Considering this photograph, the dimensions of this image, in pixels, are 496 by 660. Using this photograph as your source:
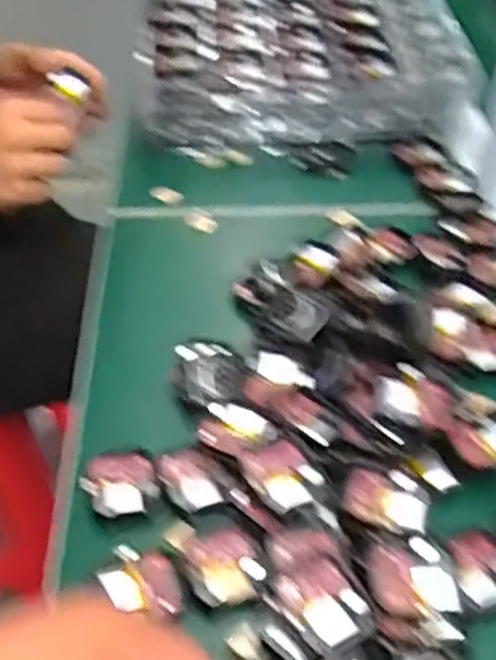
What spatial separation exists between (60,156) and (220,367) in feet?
0.924

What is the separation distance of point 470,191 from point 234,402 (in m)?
0.304

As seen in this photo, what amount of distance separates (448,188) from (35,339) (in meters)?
0.444

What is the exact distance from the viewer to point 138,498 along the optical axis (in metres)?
0.400

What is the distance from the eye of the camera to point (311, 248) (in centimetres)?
55.4

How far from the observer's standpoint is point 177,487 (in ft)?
1.333

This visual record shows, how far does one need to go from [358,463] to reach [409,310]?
10.5 cm

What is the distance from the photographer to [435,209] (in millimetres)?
611

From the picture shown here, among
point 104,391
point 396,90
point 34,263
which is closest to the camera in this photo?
point 104,391

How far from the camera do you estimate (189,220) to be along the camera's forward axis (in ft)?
1.949

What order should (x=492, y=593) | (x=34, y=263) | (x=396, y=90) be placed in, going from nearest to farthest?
(x=492, y=593) < (x=396, y=90) < (x=34, y=263)

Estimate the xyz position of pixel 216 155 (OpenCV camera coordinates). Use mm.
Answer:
(-28, -155, 661)

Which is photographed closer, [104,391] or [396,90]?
[104,391]

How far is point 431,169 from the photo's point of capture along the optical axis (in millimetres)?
642

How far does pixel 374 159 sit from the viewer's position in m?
0.659

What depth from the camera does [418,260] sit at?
54.6 cm

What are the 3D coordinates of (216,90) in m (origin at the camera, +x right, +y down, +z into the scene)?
(-0.027, -0.203, 0.637)

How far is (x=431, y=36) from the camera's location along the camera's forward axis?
2.297 ft

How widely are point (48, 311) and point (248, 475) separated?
0.456m

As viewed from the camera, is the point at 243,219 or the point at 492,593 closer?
the point at 492,593

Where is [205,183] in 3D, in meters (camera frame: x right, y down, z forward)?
(-0.038, -0.131, 0.669)

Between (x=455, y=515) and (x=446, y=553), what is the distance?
0.044 meters

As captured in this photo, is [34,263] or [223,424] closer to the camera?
[223,424]
